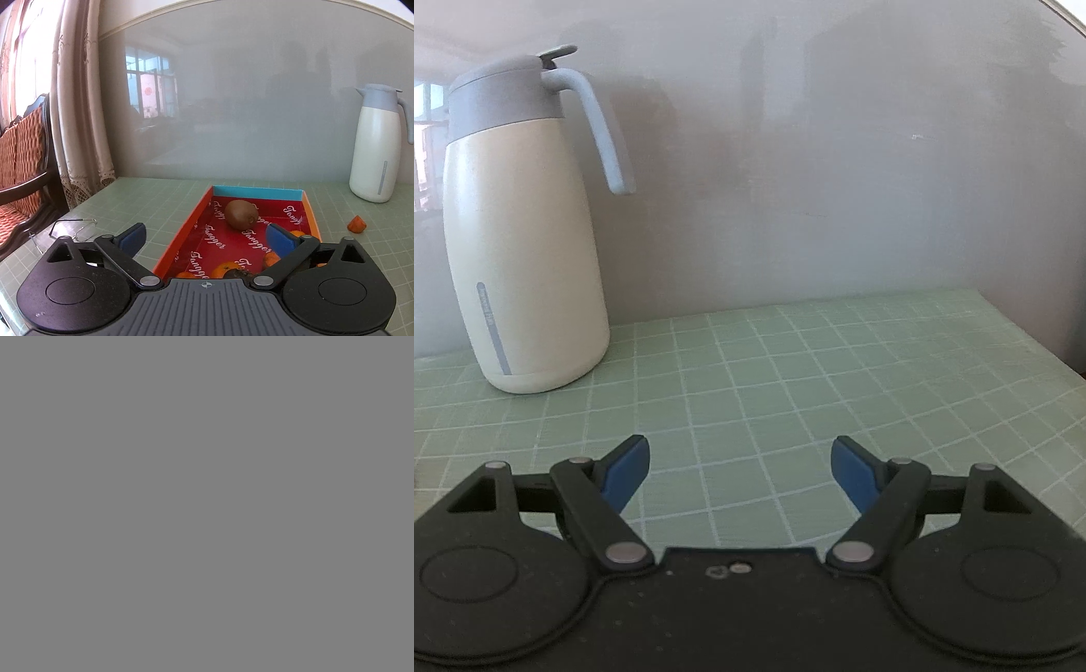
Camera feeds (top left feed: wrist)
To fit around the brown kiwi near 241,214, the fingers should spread 6 cm.
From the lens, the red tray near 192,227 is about 26 cm away.
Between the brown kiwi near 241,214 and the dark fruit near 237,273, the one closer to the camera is the dark fruit.
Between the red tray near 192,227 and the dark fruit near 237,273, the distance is 11 cm.
